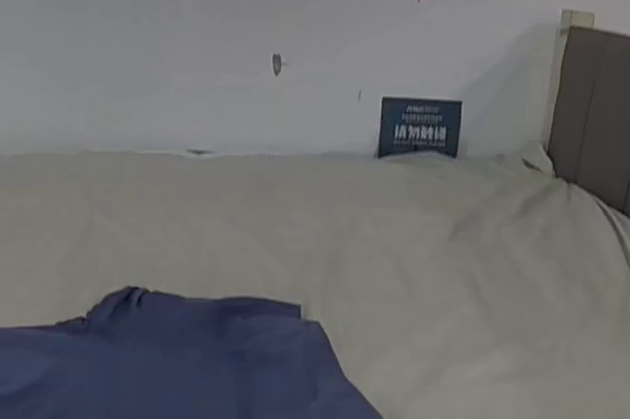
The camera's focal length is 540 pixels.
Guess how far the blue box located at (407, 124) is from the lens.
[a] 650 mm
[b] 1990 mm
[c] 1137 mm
c
